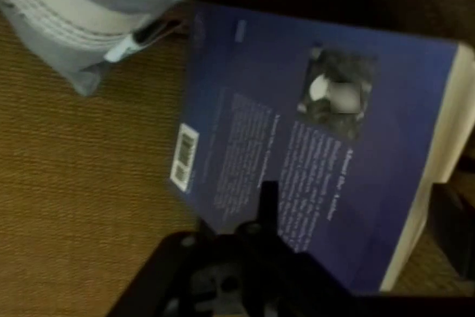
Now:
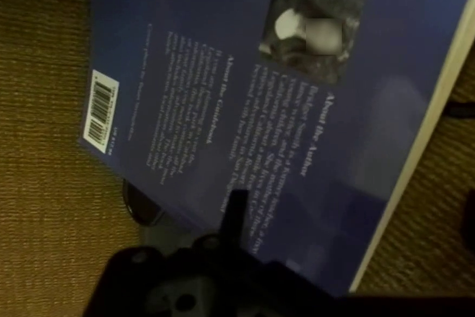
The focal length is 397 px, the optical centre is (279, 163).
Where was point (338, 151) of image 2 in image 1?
[358, 199]
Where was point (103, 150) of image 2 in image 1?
[183, 189]
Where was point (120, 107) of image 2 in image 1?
[198, 154]
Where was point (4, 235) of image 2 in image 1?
[101, 255]
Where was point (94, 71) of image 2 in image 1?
[182, 124]
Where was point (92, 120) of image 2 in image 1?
[177, 164]
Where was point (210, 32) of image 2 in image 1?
[266, 94]
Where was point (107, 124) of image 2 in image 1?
[188, 168]
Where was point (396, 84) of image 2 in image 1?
[408, 141]
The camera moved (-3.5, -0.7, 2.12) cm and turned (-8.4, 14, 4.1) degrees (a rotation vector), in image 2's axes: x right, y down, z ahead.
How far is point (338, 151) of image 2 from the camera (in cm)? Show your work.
In image 1: (358, 199)
Lens distortion: small
Without the rotation = (358, 199) rotated by (8.4, -14, -4.1) degrees = (260, 138)
Parallax in x = 260 - 338 = -78 px
Pixels from centre = 260 - 279 = -19 px
Depth = (focal length * move right - pixels from centre * move ahead) / parallax = (397 * (-3.5) - (-19) * 2.12) / (-78) = (-1389.5 - (-40.28)) / (-78) = -1349.22 / (-78) = 17.3 cm
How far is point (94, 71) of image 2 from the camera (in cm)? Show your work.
In image 1: (182, 124)
Lens distortion: small
Without the rotation = (182, 124) rotated by (8.4, -14, -4.1) degrees = (61, 68)
Parallax in x = 61 - 94 = -33 px
Pixels from centre = 61 - 279 = -218 px
Depth = (focal length * move right - pixels from centre * move ahead) / parallax = (397 * (-3.5) - (-218) * 2.12) / (-33) = (-1389.5 - (-462.16)) / (-33) = -927.34 / (-33) = 28.1 cm
